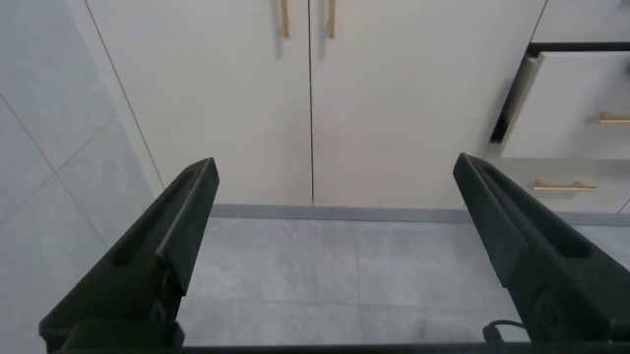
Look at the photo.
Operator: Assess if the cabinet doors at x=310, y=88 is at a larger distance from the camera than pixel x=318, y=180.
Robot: No.
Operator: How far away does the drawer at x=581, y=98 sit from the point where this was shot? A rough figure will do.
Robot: 0.66 m.
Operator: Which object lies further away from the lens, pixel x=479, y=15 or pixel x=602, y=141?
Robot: Pixel x=602, y=141.
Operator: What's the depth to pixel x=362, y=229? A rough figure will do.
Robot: 1.02 m.
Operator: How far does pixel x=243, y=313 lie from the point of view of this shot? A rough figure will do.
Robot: 0.81 m.
